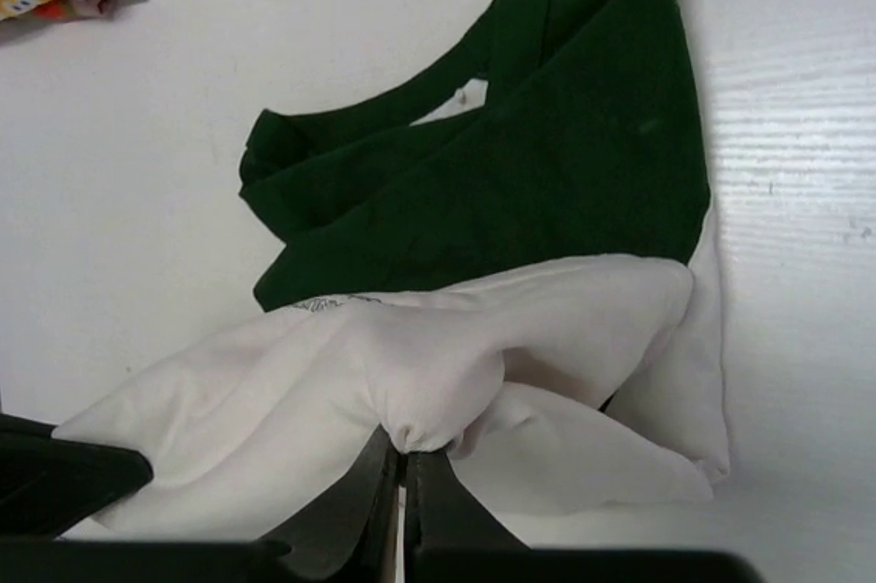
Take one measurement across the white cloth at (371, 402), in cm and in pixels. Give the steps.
Real size ≈ 28.4 cm
Endpoints: (55, 430), (719, 373)
Size in pixels = √((719 − 55)² + (430 − 373)²) = 666 px
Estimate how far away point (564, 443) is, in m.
0.194
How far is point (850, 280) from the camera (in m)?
0.245
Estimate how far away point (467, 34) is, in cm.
31.7
